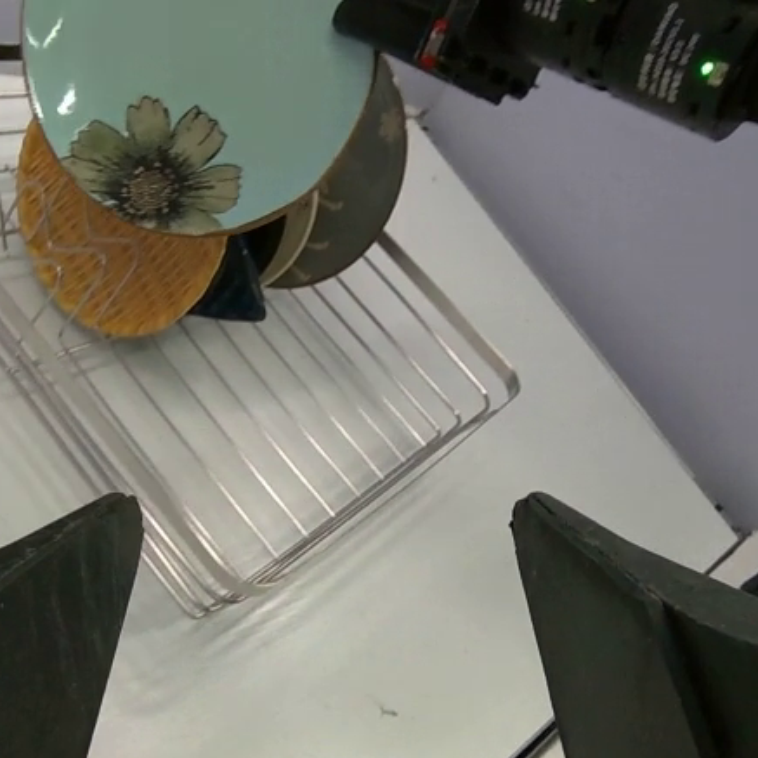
Input: Does the right side of the frame lie nearer to the flower design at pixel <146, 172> than the left side does?
Output: No.
Input: Suppose a sheet of paper hides the photo's right half. Would most of the teal plate at pixel <196, 113> be hidden?
Output: No.
